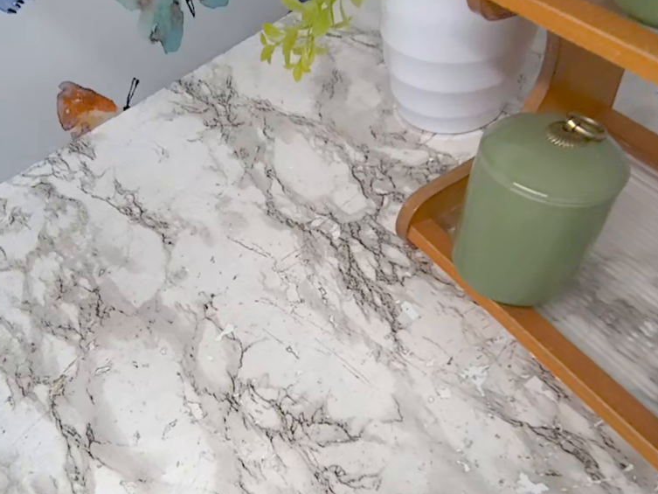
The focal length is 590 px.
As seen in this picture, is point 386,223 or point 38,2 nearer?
point 386,223

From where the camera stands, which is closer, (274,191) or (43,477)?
(43,477)

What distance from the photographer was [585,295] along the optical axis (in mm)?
386

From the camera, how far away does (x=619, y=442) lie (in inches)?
12.86

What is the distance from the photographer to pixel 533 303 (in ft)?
1.160

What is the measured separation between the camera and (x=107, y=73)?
63.0 centimetres

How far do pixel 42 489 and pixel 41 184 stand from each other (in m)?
0.280

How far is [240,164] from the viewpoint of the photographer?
0.507m

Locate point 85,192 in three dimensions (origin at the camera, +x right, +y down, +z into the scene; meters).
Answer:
(-0.210, -0.042, 0.496)

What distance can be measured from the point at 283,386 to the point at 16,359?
0.628 feet

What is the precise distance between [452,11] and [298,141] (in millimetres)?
159

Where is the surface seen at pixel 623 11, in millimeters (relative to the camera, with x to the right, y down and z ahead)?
(130, -95, 301)

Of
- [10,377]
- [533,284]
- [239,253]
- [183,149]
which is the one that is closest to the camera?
[533,284]

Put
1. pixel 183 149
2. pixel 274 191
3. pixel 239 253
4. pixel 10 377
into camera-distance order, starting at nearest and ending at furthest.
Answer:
pixel 10 377 → pixel 239 253 → pixel 274 191 → pixel 183 149

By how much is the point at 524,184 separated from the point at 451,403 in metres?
0.121

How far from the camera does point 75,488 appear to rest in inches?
12.49

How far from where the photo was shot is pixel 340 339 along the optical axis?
1.250 ft

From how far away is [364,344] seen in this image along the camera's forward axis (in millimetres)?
378

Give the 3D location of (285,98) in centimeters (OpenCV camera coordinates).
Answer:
(-4.3, -12.4, 56.6)

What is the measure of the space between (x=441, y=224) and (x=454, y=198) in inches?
0.77

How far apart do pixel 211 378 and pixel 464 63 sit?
267 millimetres

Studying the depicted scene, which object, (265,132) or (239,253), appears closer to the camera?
(239,253)

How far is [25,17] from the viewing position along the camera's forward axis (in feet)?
1.814
